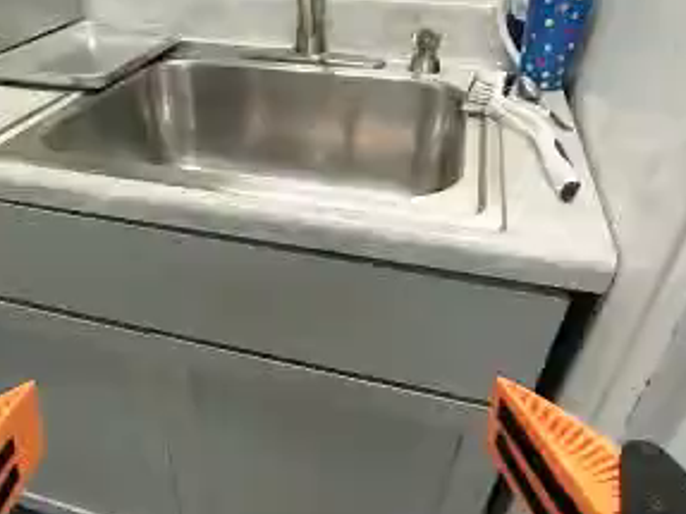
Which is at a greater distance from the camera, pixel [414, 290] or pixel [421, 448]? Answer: Pixel [421, 448]
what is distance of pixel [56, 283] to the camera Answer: About 0.68 m
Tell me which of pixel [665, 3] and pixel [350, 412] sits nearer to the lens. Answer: Pixel [665, 3]
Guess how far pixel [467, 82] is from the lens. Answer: About 0.89 m
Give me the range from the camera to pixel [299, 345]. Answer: About 0.65 m
